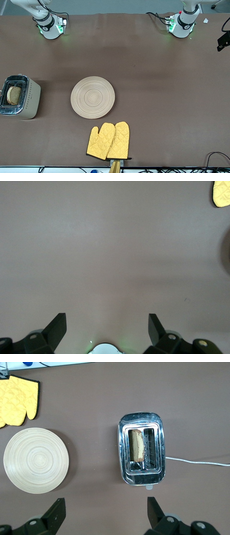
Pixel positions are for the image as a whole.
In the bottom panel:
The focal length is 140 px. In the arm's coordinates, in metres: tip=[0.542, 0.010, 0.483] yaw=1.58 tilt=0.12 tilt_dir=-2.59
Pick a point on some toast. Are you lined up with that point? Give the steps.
Toast: pixel (137, 444)
Spot straight below the gripper: (119, 459)
Offset right in the image ~ 0.064 m
Offset up in the image ~ 0.068 m
Image right, in the arm's axes = (cos(yaw), sin(yaw)) = (cos(1.58), sin(1.58)) = (-0.009, 1.000)
Image up, in the arm's axes = (-sin(yaw), cos(yaw)) = (-1.000, -0.009)
Move = offset right * image right + offset up * image up = 0.064 * (-0.009, 1.000) + 0.068 * (-1.000, -0.009) = (-0.069, 0.063) m
Target = tip + move = (0.542, 0.010) + (-0.069, 0.063) = (0.473, 0.073) m
Distance to move = sqrt((-0.069)**2 + 0.063**2) = 0.093 m
Lined up (within 0.02 m)? 0.093 >= 0.02, so no
